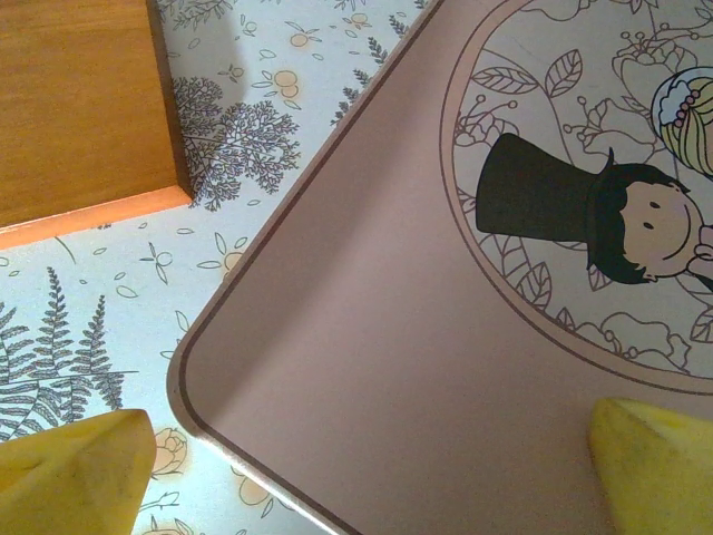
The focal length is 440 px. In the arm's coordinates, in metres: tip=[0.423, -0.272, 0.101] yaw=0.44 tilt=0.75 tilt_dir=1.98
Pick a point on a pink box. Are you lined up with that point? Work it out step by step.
Pink box: at (368, 368)
Going straight down, the gripper lands at: (368, 427)
Gap right in the image ≈ 0.000 m
Gap up in the image ≈ 0.012 m
Image right, in the arm's axes = (cos(yaw), sin(yaw)) = (cos(0.44), sin(0.44)) = (0.905, 0.426)
Image up, in the arm's axes = (-sin(yaw), cos(yaw)) = (-0.426, 0.905)
Move = gap right · image right + gap up · image up = 0.000 · (0.905, 0.426) + 0.012 · (-0.426, 0.905) = (-0.005, 0.011) m
Target = tip + move = (0.423, -0.272) + (-0.005, 0.011) = (0.418, -0.261) m
Distance to move = √((-0.005)² + 0.011²) = 0.012 m
Lined up (within 0.02 m)? 0.012 < 0.02, so yes
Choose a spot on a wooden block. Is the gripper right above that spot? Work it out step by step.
Wooden block: at (78, 100)
Going straight down, the gripper lands at: (368, 427)
Gap right in the image ≈ -0.127 m
Gap up in the image ≈ 0.135 m
Image right, in the arm's axes = (cos(yaw), sin(yaw)) = (cos(0.44), sin(0.44)) = (0.905, 0.426)
Image up, in the arm's axes = (-sin(yaw), cos(yaw)) = (-0.426, 0.905)
Move = gap right · image right + gap up · image up = -0.127 · (0.905, 0.426) + 0.135 · (-0.426, 0.905) = (-0.172, 0.068) m
Target = tip + move = (0.423, -0.272) + (-0.172, 0.068) = (0.251, -0.204) m
Distance to move = √((-0.172)² + 0.068²) = 0.185 m
Lined up (within 0.02 m)? 0.185 ≥ 0.02, so no
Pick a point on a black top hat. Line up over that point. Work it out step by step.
Black top hat: at (545, 202)
Going straight down, the gripper lands at: (368, 427)
Gap right in the image ≈ 0.044 m
Gap up in the image ≈ 0.051 m
Image right, in the arm's axes = (cos(yaw), sin(yaw)) = (cos(0.44), sin(0.44)) = (0.905, 0.426)
Image up, in the arm's axes = (-sin(yaw), cos(yaw)) = (-0.426, 0.905)
Move = gap right · image right + gap up · image up = 0.044 · (0.905, 0.426) + 0.051 · (-0.426, 0.905) = (0.018, 0.065) m
Target = tip + move = (0.423, -0.272) + (0.018, 0.065) = (0.441, -0.207) m
Distance to move = √(0.018² + 0.065²) = 0.067 m
Lined up already (within 0.02 m)? 0.067 ≥ 0.02, so no
